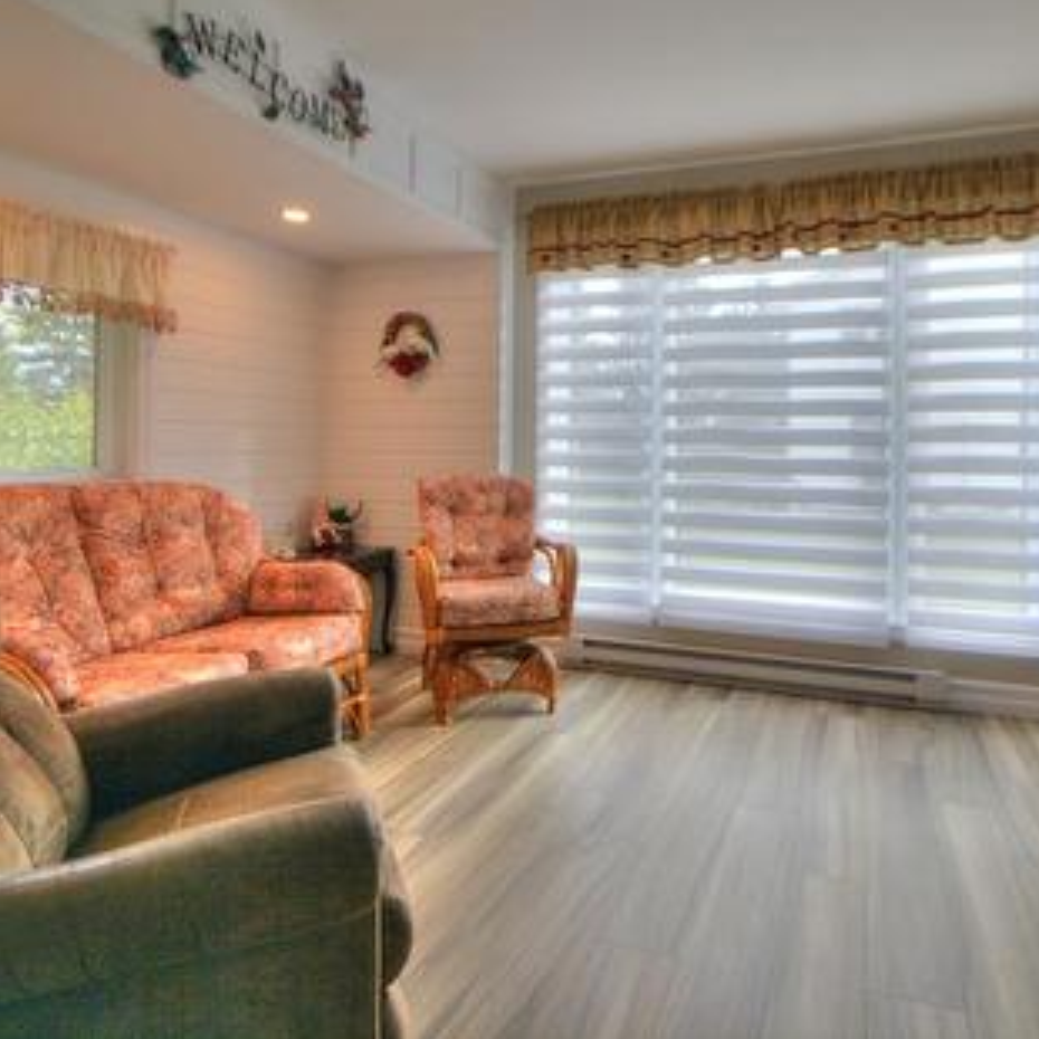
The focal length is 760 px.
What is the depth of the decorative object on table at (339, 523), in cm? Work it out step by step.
Opposite edges: (336, 501), (336, 554)
True size ≈ 28.6 cm
Size in the image = 554 - 501 = 53 px
Depth = focal length · true size / size in the image = 760 · 28.6 / 53 = 410.1 cm
